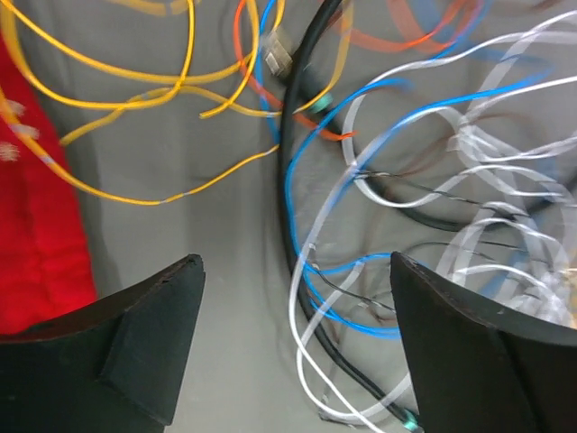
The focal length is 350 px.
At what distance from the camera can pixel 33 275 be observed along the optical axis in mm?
143

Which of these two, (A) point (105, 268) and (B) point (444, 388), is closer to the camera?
(B) point (444, 388)

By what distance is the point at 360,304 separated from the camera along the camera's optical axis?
0.738ft

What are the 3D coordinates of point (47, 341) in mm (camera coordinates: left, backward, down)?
(42, -59, 21)

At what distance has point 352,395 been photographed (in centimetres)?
24.0

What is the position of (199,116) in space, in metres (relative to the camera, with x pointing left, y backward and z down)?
(0.045, -0.169, -0.048)

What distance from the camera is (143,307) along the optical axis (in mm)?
93

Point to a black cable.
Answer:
(284, 202)

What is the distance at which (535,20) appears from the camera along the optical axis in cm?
22.0

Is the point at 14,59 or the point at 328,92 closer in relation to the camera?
the point at 14,59

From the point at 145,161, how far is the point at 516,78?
0.756 feet

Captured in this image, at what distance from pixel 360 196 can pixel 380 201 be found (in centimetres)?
1.4

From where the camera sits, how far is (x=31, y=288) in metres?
0.14

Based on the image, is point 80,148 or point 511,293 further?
point 511,293

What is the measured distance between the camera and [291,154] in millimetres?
187

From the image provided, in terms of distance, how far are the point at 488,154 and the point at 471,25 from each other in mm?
79

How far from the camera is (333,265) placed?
0.21m

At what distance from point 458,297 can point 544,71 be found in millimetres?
217
